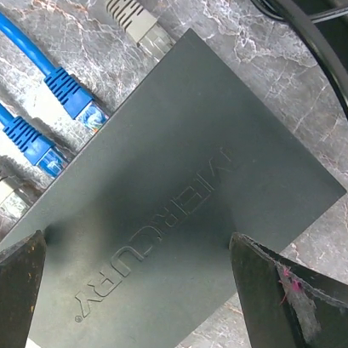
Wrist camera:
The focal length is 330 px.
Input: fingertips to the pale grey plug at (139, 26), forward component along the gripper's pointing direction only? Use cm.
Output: Approximately 6.7 centimetres
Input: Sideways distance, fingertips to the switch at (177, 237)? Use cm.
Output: Right: 1.9 centimetres
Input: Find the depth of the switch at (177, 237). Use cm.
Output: Approximately 15.4 centimetres
